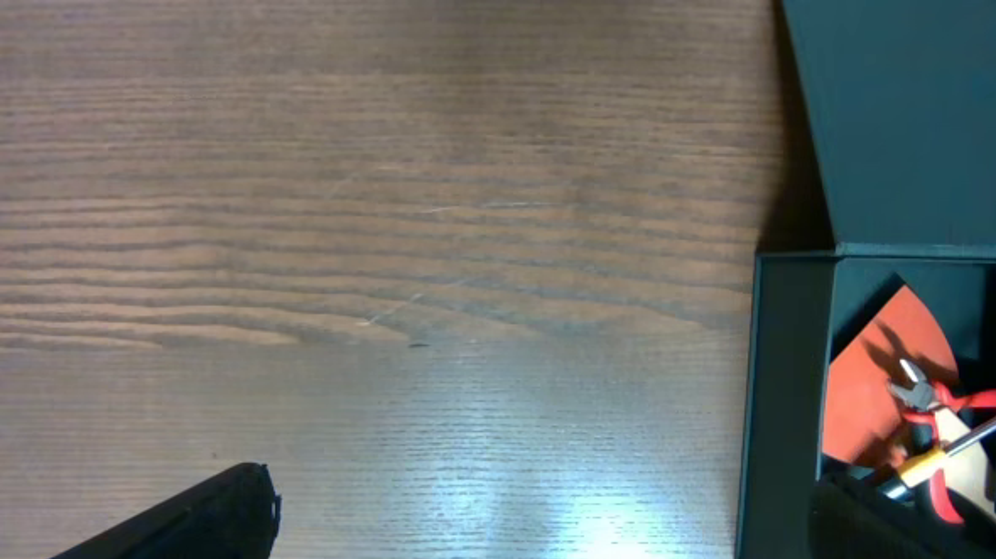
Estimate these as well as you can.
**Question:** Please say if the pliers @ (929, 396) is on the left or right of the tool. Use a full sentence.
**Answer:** The side of the gripper that the pliers @ (929, 396) is on is the right.

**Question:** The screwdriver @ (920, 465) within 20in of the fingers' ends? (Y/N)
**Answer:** Y

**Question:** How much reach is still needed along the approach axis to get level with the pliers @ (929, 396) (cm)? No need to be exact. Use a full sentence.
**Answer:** The pliers @ (929, 396) lies ahead of the gripper tips, along the gripper axis, by 15cm.

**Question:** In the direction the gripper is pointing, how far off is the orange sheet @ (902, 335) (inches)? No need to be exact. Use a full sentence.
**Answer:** For the fingertips to be even with the orange sheet @ (902, 335), the arm must advance 7in.

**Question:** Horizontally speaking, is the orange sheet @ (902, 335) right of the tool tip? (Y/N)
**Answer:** Y

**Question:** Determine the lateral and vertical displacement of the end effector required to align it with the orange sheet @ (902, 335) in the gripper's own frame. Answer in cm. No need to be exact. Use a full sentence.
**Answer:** The in-plane displacement from the gripper axis to the orange sheet @ (902, 335) amounts to 19cm to the right and 7cm down.

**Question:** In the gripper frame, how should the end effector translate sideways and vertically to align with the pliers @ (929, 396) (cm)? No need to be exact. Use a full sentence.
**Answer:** To line the gripper up with the pliers @ (929, 396) in its own frame, it should move 19cm to the right and 9cm down.

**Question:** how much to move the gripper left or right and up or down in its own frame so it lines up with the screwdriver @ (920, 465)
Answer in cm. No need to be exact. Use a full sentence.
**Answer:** The alignment correction needed for the screwdriver @ (920, 465) in the end effector's frame is 19cm to the right and 12cm down.

